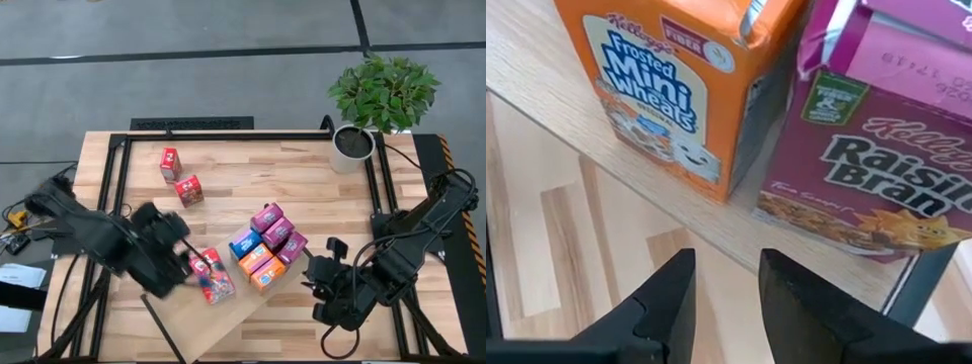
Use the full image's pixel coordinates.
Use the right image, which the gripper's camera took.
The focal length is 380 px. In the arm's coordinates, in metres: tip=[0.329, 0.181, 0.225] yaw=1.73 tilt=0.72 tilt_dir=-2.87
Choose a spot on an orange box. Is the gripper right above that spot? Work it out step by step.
Orange box: at (666, 70)
Going straight down, the gripper lands at: (731, 316)
Offset right in the image: about -0.018 m
Offset up in the image: about 0.059 m
Image right, in the arm's axes = (cos(yaw), sin(yaw)) = (cos(1.73), sin(1.73)) = (-0.159, 0.987)
Image up, in the arm's axes = (-sin(yaw), cos(yaw)) = (-0.987, -0.159)
Move = offset right * image right + offset up * image up = -0.018 * (-0.159, 0.987) + 0.059 * (-0.987, -0.159) = (-0.055, -0.027) m
New position = tip + move = (0.329, 0.181) + (-0.055, -0.027) = (0.274, 0.154) m
Length of the move = sqrt((-0.055)^2 + (-0.027)^2) = 0.061 m
Lined up (within 0.02 m)? 0.061 >= 0.02, so no
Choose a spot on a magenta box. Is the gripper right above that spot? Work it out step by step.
Magenta box: at (900, 153)
Going straight down, the gripper lands at: (731, 316)
Offset right in the image: about 0.046 m
Offset up in the image: about 0.026 m
Image right, in the arm's axes = (cos(yaw), sin(yaw)) = (cos(1.73), sin(1.73)) = (-0.159, 0.987)
Image up, in the arm's axes = (-sin(yaw), cos(yaw)) = (-0.987, -0.159)
Move = offset right * image right + offset up * image up = 0.046 * (-0.159, 0.987) + 0.026 * (-0.987, -0.159) = (-0.033, 0.041) m
New position = tip + move = (0.329, 0.181) + (-0.033, 0.041) = (0.296, 0.222) m
Length of the move = sqrt((-0.033)^2 + 0.041^2) = 0.053 m
Lined up (within 0.02 m)? 0.053 >= 0.02, so no
